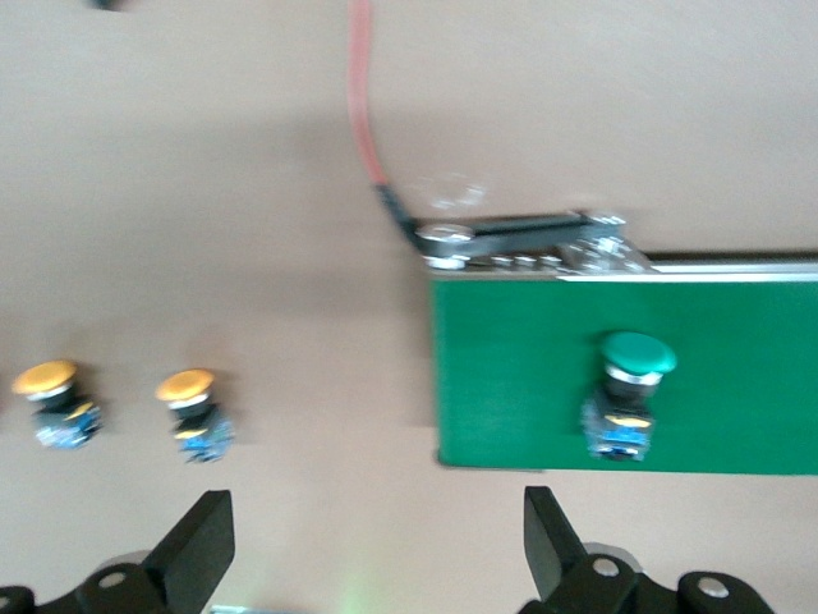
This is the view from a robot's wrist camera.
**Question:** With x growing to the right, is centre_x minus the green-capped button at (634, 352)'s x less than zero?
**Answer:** Yes

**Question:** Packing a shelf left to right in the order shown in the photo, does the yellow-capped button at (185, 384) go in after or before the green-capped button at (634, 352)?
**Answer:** Before

